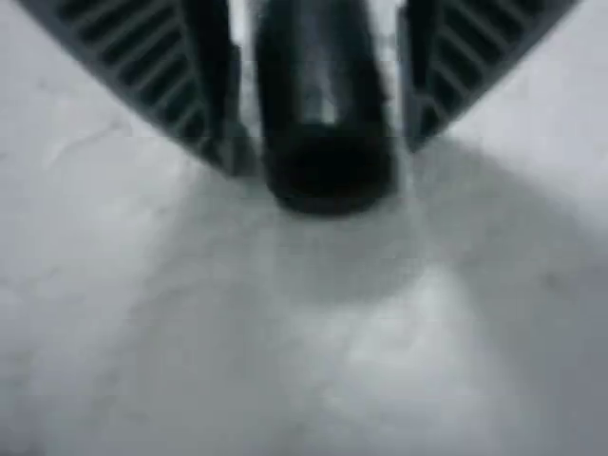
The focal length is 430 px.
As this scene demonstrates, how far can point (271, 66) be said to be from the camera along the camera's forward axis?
0.088 m

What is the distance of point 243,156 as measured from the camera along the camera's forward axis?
4.30 inches

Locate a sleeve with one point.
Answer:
(328, 142)
